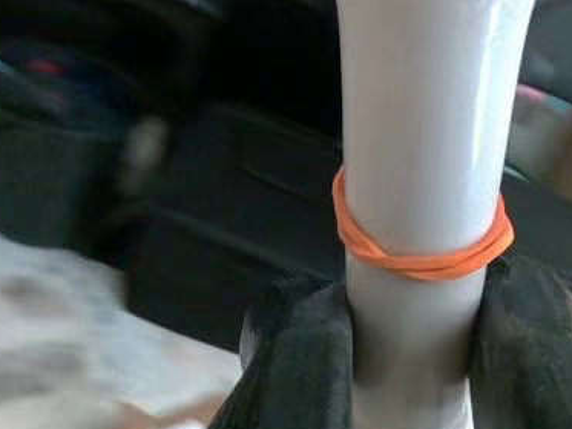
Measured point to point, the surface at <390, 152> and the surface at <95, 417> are 93.2 cm apart.
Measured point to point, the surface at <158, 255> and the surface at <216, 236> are 10.8 cm apart.
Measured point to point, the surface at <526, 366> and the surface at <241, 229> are 90.1 cm apart.
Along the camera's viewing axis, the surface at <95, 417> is 90.9 cm out.
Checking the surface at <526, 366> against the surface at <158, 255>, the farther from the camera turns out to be the surface at <158, 255>.
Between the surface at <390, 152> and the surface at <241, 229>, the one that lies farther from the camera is the surface at <241, 229>.
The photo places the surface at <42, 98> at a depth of 99.4 cm.
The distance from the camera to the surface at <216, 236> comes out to 93.7 cm.
